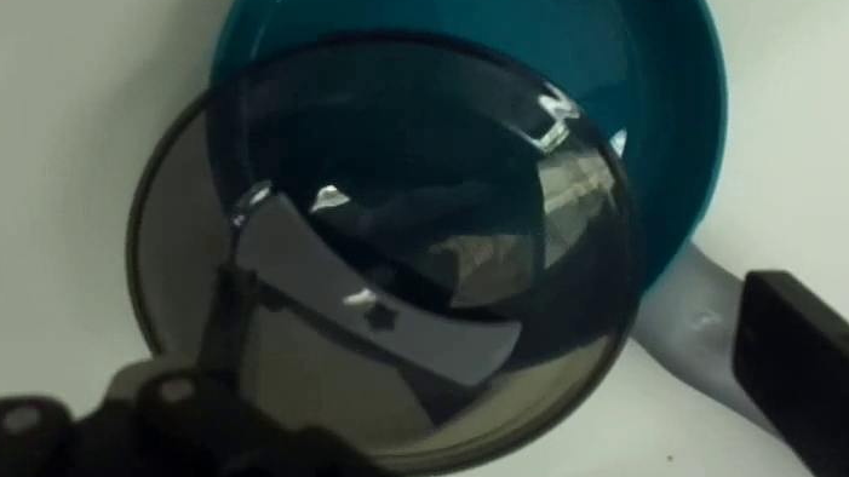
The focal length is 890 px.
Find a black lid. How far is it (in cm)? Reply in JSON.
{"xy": [384, 218], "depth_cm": 18.2}
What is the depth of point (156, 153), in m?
0.19
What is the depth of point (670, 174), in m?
0.20
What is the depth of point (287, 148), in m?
0.18
